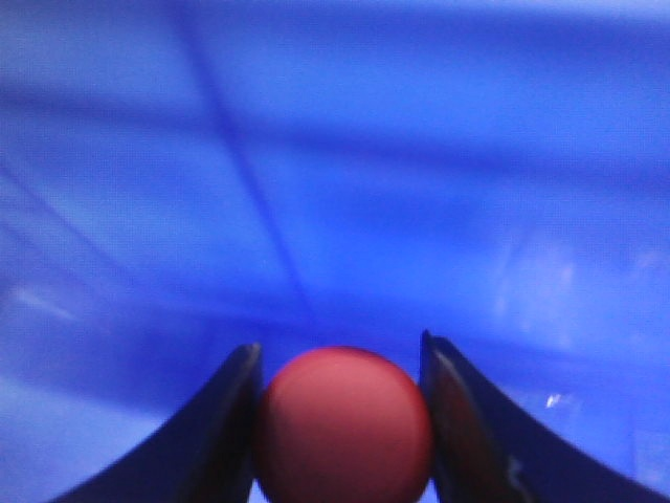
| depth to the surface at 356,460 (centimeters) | 9 |
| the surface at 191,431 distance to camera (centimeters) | 8 |
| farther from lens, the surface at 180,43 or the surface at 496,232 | surface at 496,232 |
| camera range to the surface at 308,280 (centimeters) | 15 |
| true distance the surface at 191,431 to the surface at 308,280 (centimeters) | 8 |
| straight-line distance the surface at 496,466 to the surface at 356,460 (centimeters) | 3 |
